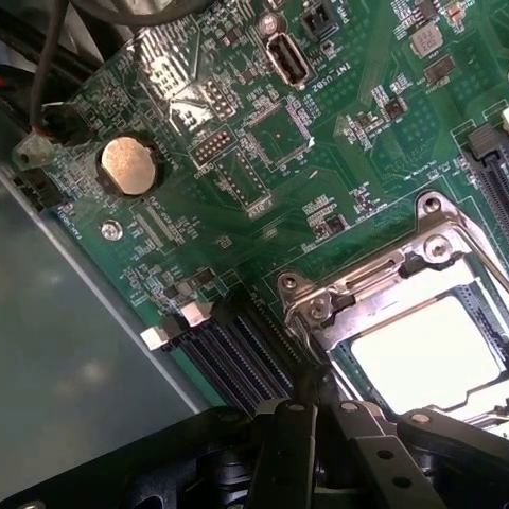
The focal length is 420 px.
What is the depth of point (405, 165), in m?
0.132
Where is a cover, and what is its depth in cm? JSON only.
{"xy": [405, 280], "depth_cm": 13.9}
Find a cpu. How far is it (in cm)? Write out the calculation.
Pixel: (421, 351)
Edge pixels: (378, 390), (475, 325)
Apparent span = sqrt((475 - 378)^2 + (390 - 325)^2) = 117 px
True span: about 4.2 cm
Depth = focal length * true span / apparent span = 420 * 4.2 / 117 = 15.1 cm
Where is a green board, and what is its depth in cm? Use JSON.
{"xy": [288, 159], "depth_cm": 13.7}
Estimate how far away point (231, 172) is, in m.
0.142
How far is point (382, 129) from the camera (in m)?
0.129
